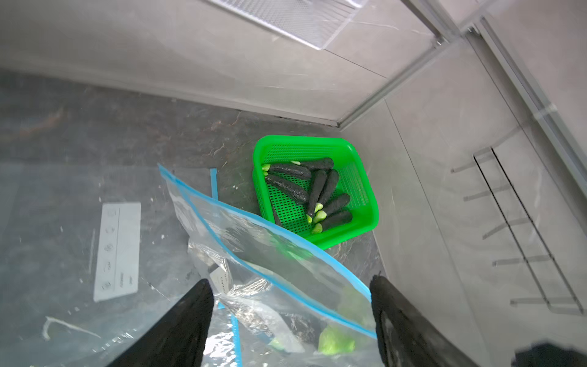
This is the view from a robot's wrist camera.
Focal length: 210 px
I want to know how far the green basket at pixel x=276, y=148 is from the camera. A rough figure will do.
50 cm
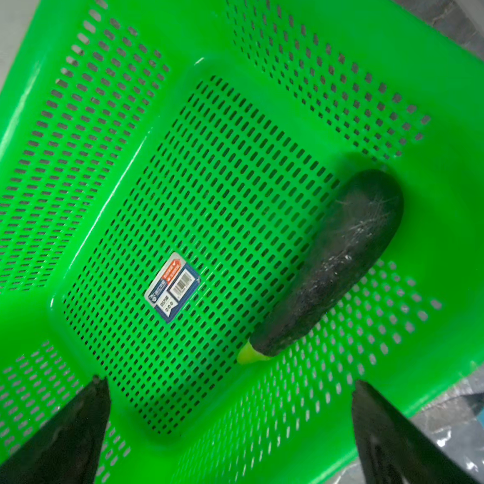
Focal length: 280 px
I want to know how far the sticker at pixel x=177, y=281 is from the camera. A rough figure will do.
25 cm
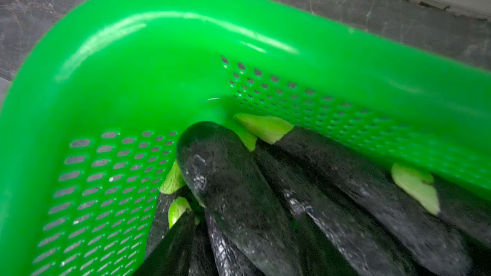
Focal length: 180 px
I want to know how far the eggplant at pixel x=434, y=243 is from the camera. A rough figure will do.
9 cm
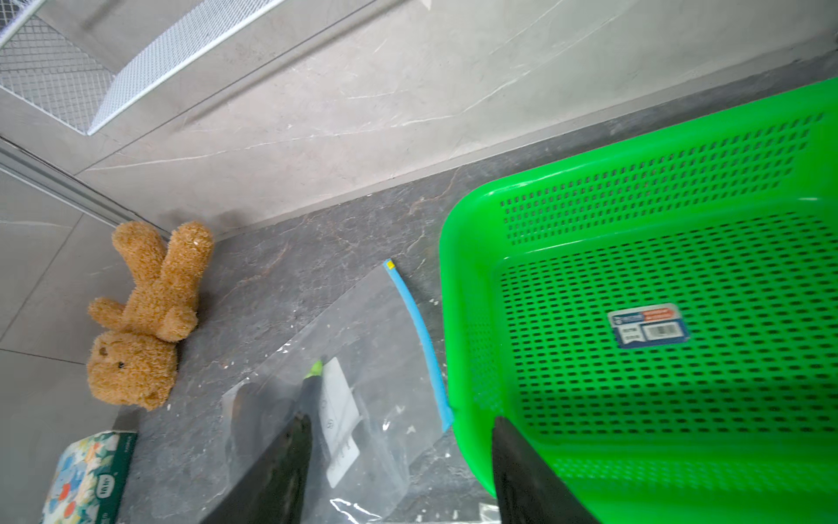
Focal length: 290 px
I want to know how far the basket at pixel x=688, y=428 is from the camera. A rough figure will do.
23 cm
